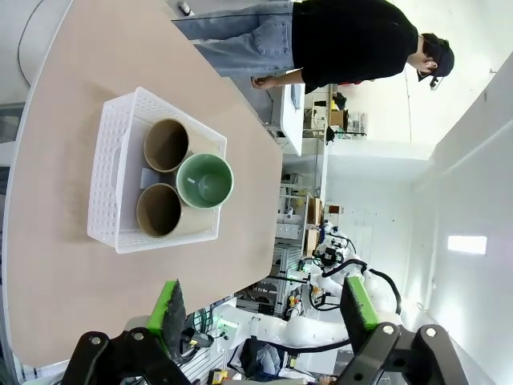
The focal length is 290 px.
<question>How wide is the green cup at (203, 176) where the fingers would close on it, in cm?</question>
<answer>8.6 centimeters</answer>
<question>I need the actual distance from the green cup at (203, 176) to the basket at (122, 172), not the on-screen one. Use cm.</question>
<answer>15.5 centimeters</answer>
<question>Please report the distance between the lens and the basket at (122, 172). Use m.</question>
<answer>0.330 meters</answer>
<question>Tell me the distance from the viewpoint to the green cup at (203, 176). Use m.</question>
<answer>0.463 meters</answer>
